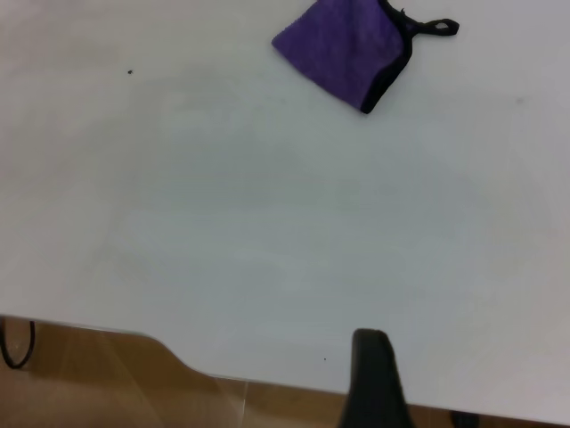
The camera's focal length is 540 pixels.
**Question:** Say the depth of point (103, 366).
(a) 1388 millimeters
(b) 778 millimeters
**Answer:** b

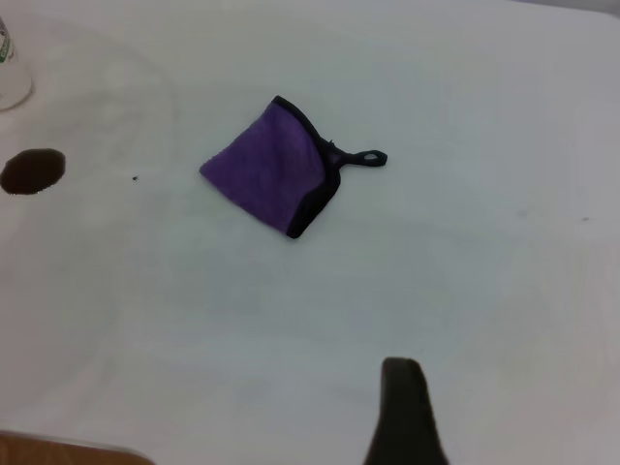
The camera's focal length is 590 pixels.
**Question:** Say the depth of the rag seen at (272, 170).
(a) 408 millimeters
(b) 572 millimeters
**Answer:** b

